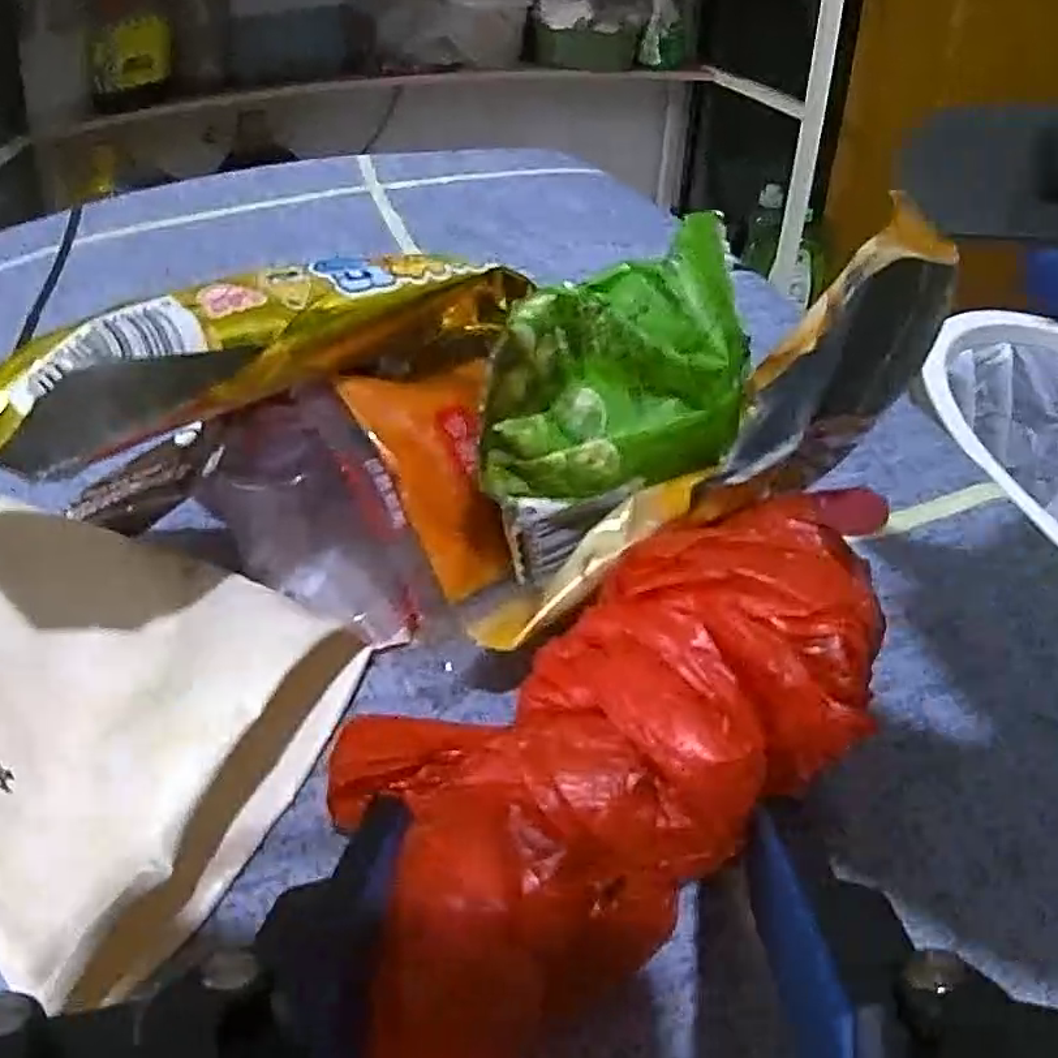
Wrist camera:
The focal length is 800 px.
Input: Suppose a hand passes sideways just in front of the lens, blocking the orange sachet at (x=420, y=480) later than the gold foil snack wrapper at (x=224, y=336). From which side, left or right, did it enter?
a. left
b. right
Output: a.
Input: Which direction should a lid resting on the green crinkled snack packet at (x=628, y=375) be shifted in the image to cover the gold foil snack wrapper at (x=224, y=336) instead, right or left?
a. right
b. left
Output: b.
Input: To increase the gap between the orange sachet at (x=420, y=480) and the green crinkled snack packet at (x=628, y=375) by moving only the orange sachet at (x=420, y=480), do I sweep it right or left in the image?
a. left
b. right
Output: a.
